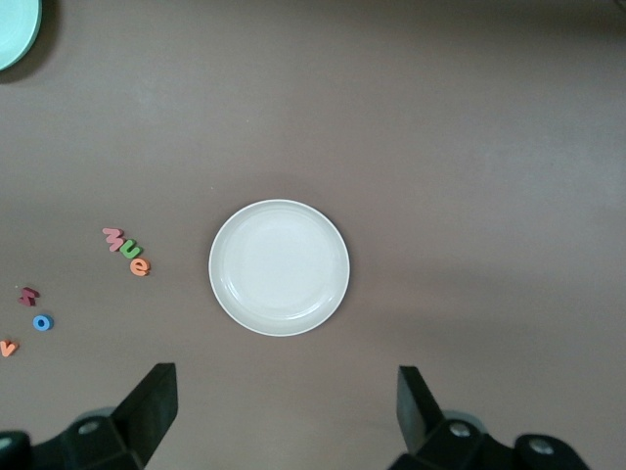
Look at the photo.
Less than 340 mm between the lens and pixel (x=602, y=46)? No.
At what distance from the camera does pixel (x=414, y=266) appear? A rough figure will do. 553 mm.
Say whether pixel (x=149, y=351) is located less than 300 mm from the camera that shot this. No.
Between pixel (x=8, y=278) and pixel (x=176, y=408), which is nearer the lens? Pixel (x=176, y=408).
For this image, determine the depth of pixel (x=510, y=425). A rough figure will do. 589 mm.
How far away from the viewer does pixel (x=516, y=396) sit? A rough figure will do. 581 mm.
